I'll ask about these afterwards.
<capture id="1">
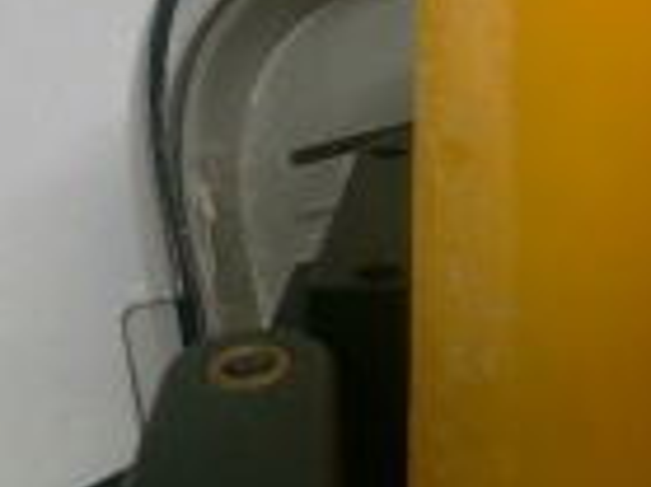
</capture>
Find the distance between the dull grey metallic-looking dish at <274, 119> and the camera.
15.6 centimetres.
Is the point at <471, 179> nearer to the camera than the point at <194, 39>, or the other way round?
The point at <471, 179>.
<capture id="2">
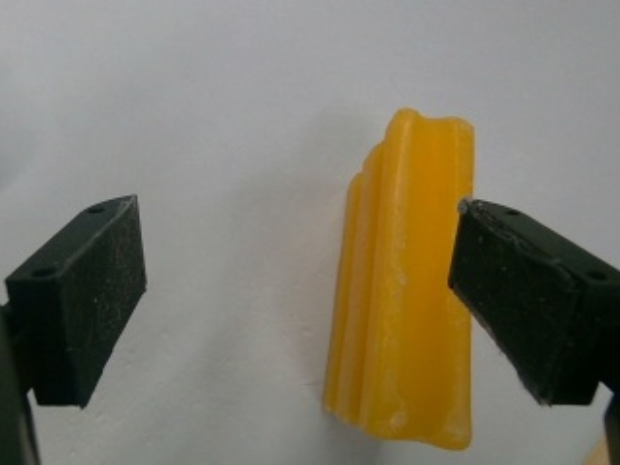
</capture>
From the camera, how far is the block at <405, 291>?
13.1 centimetres.
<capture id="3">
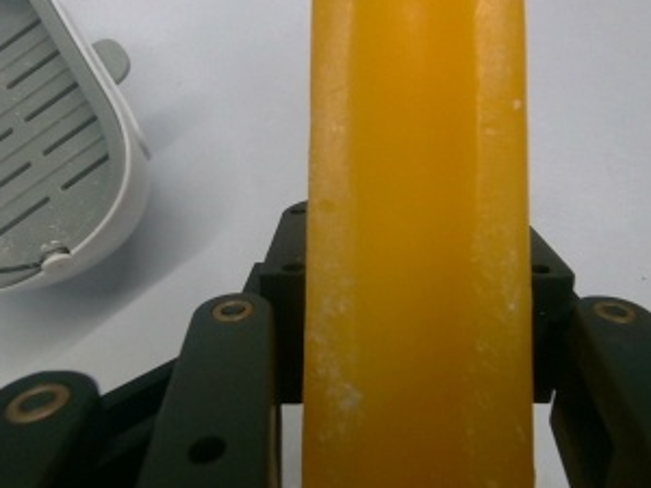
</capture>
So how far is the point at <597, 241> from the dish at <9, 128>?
26.1 centimetres.
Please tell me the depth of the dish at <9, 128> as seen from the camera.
19.2 centimetres.
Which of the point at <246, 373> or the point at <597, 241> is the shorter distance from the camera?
The point at <246, 373>.
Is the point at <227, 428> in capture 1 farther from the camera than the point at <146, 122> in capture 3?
No.
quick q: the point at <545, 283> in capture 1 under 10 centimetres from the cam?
Yes.
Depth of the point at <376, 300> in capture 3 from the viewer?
7.1 centimetres.
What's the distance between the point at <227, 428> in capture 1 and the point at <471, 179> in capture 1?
2.4 centimetres.
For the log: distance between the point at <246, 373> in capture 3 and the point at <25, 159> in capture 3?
16.9 centimetres.
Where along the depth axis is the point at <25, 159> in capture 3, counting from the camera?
18.9 centimetres.
